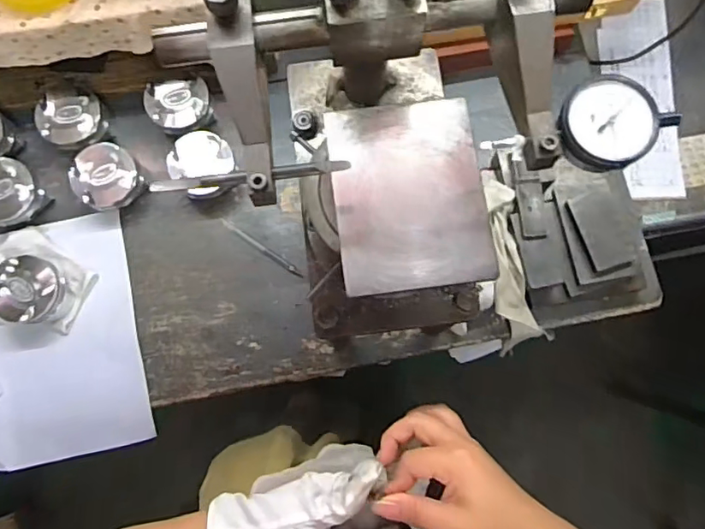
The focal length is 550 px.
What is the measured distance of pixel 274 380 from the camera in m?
0.671

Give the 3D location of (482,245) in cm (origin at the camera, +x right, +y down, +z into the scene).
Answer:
(8.6, -1.3, 36.2)

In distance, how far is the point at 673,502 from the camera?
132.9cm

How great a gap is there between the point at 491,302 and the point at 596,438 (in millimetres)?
1023

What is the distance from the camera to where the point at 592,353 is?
4.837 feet

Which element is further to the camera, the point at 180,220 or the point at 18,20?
the point at 180,220

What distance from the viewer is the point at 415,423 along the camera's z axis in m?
0.412

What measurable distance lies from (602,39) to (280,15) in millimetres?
646

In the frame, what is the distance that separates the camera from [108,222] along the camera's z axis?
2.320 ft

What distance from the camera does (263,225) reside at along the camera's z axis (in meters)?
0.727

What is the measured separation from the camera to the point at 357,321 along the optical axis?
45.8 centimetres

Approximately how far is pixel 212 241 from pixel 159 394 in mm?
198

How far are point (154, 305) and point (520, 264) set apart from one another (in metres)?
0.449

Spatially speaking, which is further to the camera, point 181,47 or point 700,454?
point 700,454

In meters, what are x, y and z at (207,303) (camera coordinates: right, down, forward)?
(-0.183, 0.049, 0.691)

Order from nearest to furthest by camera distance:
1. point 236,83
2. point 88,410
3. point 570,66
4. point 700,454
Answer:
point 236,83 < point 88,410 < point 570,66 < point 700,454

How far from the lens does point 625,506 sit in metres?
1.399

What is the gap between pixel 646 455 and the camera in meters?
1.388

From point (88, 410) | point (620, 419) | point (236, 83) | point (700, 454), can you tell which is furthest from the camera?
point (620, 419)

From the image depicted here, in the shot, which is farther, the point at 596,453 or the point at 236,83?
the point at 596,453

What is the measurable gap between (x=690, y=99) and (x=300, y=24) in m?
0.670

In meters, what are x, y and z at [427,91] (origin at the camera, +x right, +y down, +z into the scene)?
(0.068, -0.158, 0.501)

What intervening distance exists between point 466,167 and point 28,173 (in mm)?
559
